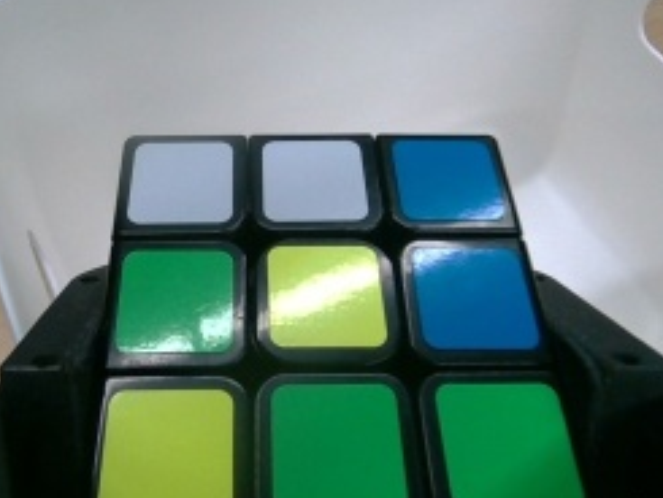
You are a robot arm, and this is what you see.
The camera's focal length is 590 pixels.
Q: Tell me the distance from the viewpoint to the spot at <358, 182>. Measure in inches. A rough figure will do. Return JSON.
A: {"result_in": 4}
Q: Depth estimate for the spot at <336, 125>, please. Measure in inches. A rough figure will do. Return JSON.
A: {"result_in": 11}
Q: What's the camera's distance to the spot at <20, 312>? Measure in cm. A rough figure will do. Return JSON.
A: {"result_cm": 11}
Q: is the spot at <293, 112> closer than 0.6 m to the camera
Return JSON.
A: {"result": true}
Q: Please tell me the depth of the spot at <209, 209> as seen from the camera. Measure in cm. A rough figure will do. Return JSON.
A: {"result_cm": 9}
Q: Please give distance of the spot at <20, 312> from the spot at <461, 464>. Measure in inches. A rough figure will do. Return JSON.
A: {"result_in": 3}
